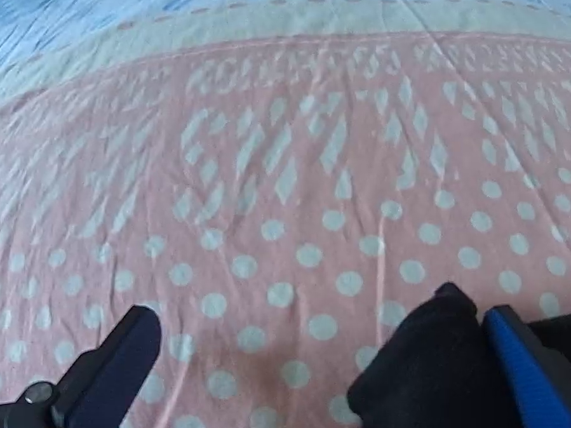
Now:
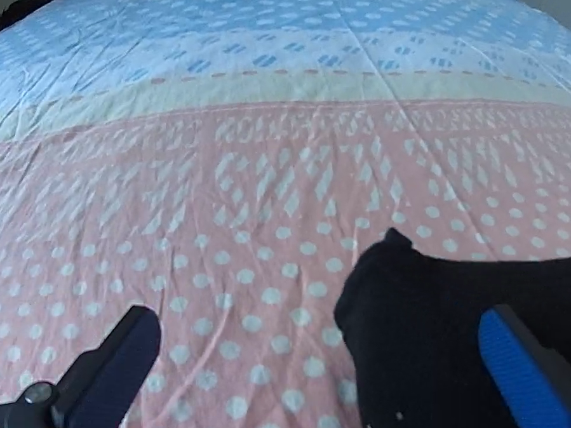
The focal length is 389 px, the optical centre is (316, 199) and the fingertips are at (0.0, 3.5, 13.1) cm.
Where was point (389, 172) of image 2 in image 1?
[426, 128]
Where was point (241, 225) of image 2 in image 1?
[210, 219]
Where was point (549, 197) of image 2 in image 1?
out of view
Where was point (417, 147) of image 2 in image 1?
[461, 92]
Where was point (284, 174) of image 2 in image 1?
[277, 135]
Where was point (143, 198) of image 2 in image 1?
[86, 181]
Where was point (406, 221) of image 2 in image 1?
[456, 206]
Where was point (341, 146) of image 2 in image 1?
[357, 92]
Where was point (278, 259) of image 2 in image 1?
[263, 275]
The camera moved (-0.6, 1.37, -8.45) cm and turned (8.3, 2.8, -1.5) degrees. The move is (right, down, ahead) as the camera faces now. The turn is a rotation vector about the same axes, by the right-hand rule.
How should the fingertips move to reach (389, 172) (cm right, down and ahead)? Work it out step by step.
Same point in image 1: (426, 128)
Lens distortion: too large to triangulate
Estimated depth ≈ 28.7 cm
Right of the camera = (x − centre x) × depth ÷ focal length = (389 − 316) × 28.7 ÷ 389 = 5.4 cm
Down from the camera = (y − centre y) × depth ÷ focal length = (172 − 199) × 28.7 ÷ 389 = -2.0 cm
From the fingertips = (right, down, depth) − fingertips = (5.4, -2.0, 28.7) − (0.0, 3.5, 13.1) = (5.4, -5.5, 15.6) cm
Is that point where the fingertips would close? no
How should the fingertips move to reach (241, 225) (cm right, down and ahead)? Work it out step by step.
Same point in image 1: (210, 219)
Lens distortion: small
Corrected for the turn = (210, 219) rotated by (-8.3, -2.8, 1.5) degrees = (186, 274)
Shift in x = 186 − 241 = -55 px
Pixels from centre = 186 − 316 = -130 px
Depth = (focal length × move right − pixels from centre × move ahead) ÷ shift = (389 × (-0.6) − (-130) × (-8.45)) ÷ (-55) = (-233.4 − 1098.5) ÷ (-55) = -1331.9 ÷ (-55) = 24.2 cm
Right of the camera ≈ -4.8 cm
Down from the camera ≈ 1.7 cm
From the fingertips = (right, down, depth) − fingertips = (-4.8, 1.7, 24.2) − (0.0, 3.5, 13.1) = (-4.8, -1.8, 11.1) cm
Is that point where the fingertips would close? no
